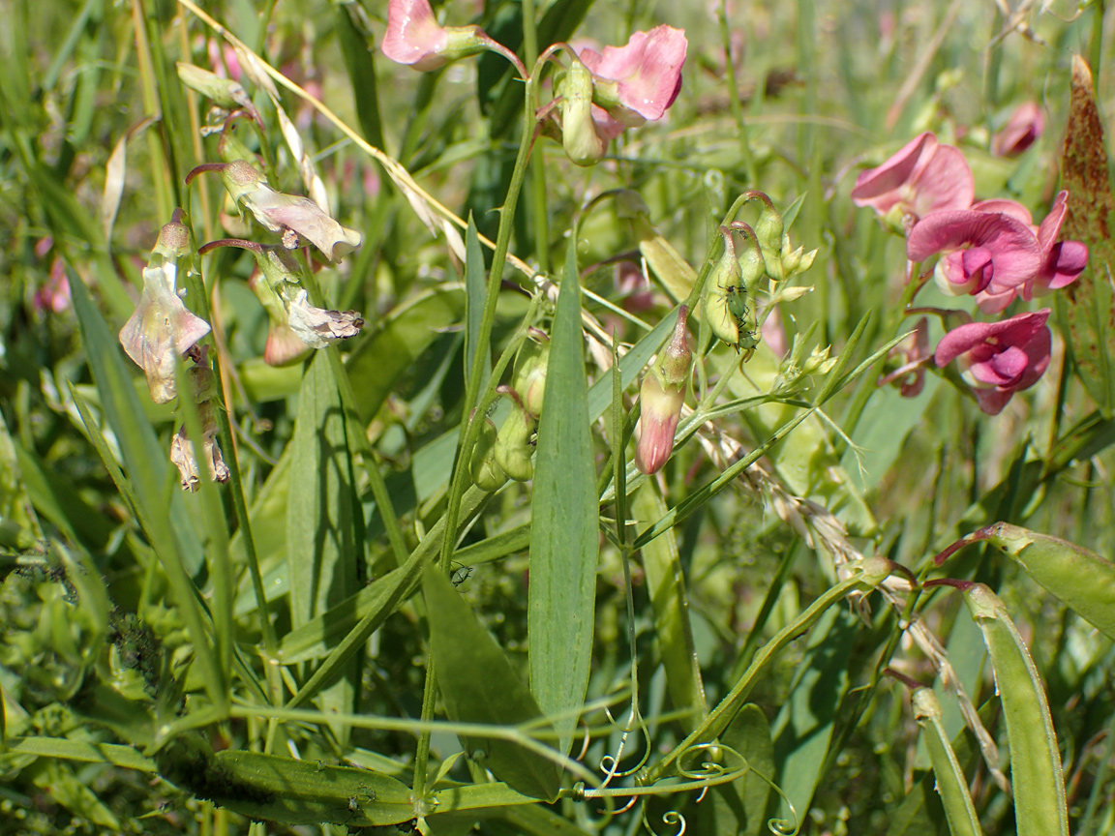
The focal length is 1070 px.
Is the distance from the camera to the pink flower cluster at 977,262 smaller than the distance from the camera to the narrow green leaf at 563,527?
Nope.
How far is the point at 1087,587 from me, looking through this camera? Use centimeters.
About 15.3 centimeters.
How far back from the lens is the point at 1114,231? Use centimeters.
About 19.6 centimeters.
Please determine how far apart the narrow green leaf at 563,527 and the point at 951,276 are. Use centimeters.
About 8.8 centimeters.
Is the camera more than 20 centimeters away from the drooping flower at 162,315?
Nope.
